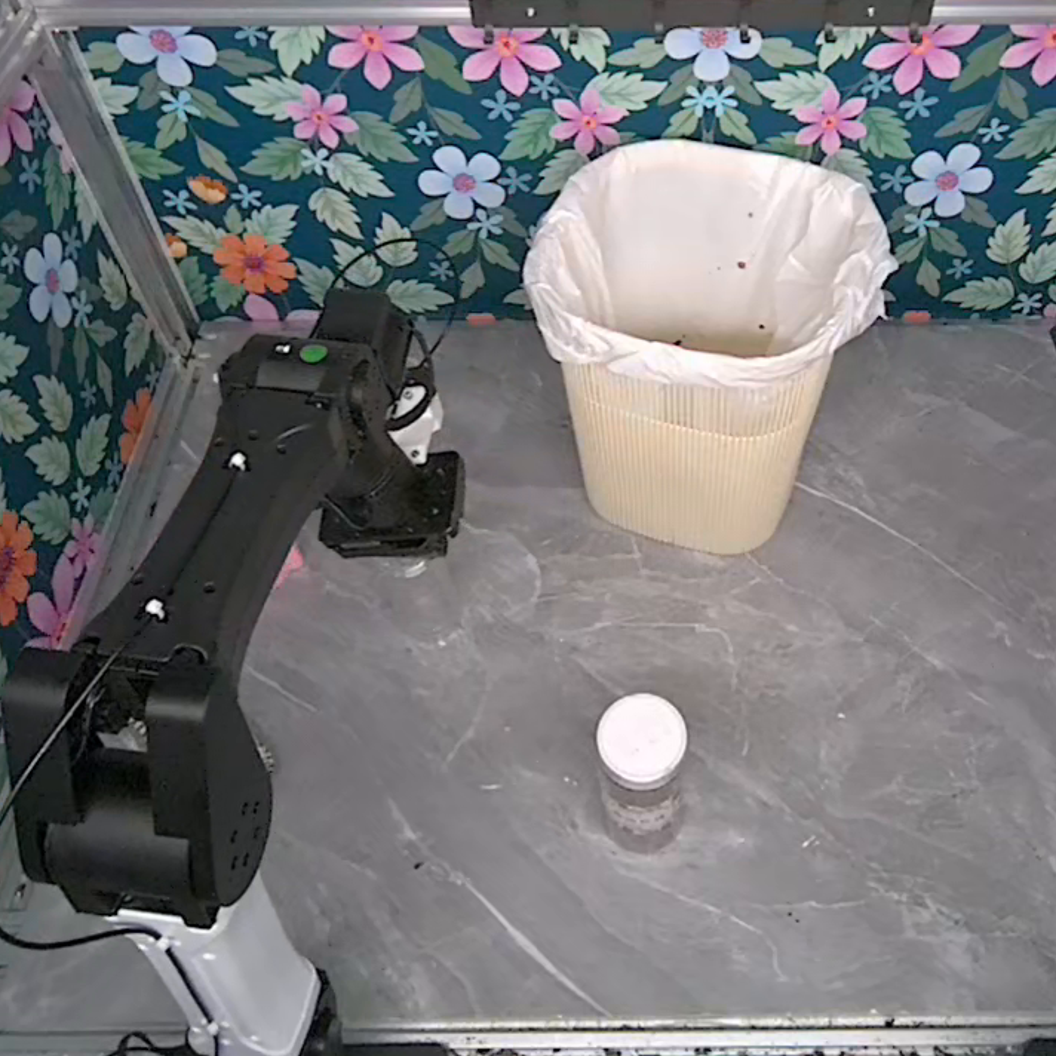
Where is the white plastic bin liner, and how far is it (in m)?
(684, 260), 0.987 m
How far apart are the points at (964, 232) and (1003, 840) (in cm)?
62.1
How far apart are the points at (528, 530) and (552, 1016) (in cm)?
42.4
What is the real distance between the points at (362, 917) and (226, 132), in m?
0.726
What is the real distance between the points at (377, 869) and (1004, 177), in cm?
88.3
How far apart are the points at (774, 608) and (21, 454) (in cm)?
69.8
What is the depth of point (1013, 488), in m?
1.096
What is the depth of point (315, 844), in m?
0.870
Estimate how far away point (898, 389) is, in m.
1.175
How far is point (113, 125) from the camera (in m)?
1.057
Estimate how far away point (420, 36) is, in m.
0.993
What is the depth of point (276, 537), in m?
0.559
